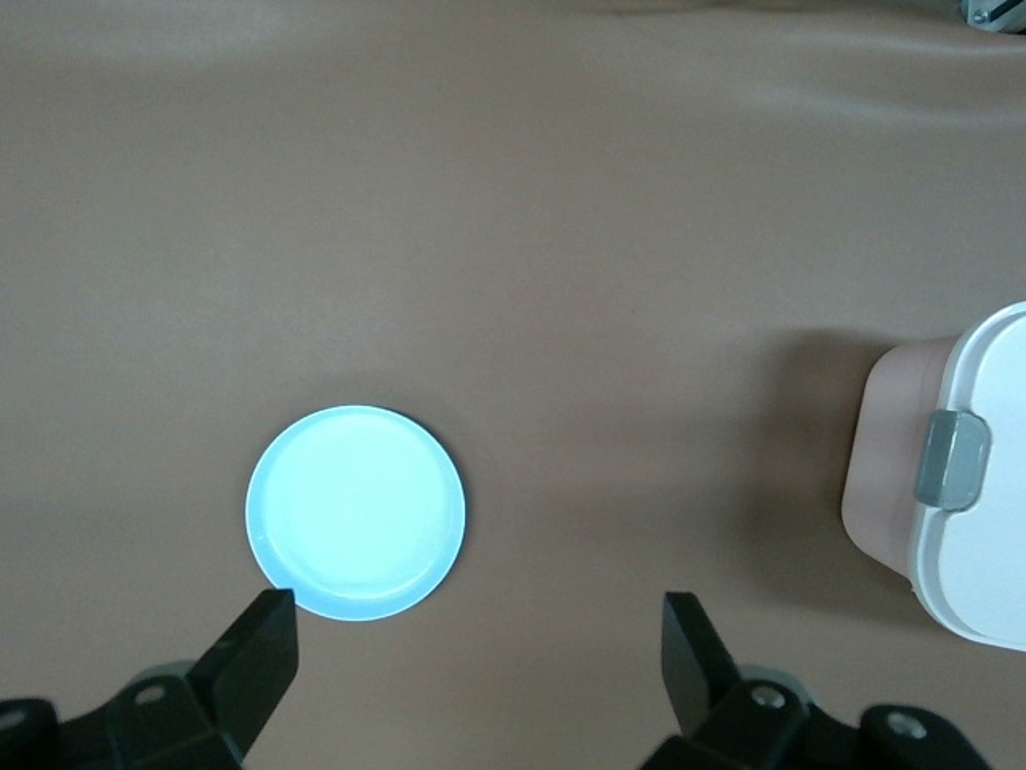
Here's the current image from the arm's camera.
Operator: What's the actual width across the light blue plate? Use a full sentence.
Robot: The estimated width of the light blue plate is 7.3 inches.
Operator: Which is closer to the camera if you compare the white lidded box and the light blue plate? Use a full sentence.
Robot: In this photo, of the white lidded box and the light blue plate, the one closer to the camera is the white lidded box.
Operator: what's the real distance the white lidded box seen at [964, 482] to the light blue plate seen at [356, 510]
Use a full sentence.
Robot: distance from the white lidded box to the light blue plate is roughly 18.1 inches
